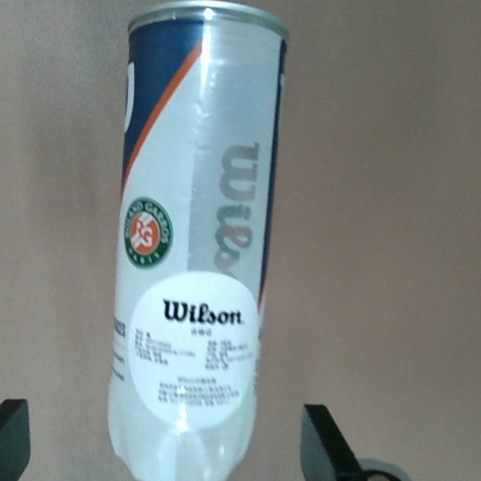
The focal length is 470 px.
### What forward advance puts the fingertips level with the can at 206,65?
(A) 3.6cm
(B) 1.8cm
(A)

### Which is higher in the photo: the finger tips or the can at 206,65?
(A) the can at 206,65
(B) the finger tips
(A)

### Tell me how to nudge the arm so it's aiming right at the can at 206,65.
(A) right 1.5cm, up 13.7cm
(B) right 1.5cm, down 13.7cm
(A)

